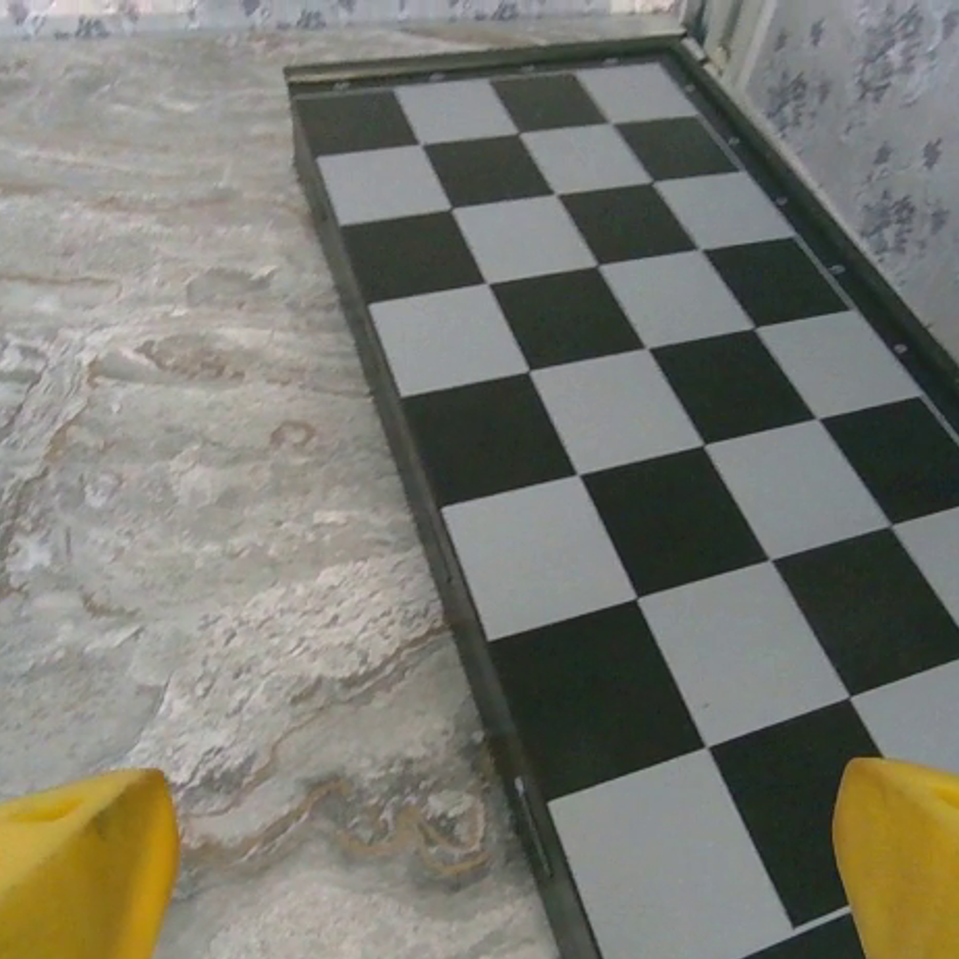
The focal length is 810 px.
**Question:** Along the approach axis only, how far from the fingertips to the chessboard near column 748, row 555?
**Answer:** 11.9 cm

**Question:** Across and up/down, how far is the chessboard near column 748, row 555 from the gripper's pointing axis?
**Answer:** Right by 6.6 cm; down by 3.4 cm

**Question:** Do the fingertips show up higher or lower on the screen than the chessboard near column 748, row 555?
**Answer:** Lower

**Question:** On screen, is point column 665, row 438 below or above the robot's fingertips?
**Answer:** Above

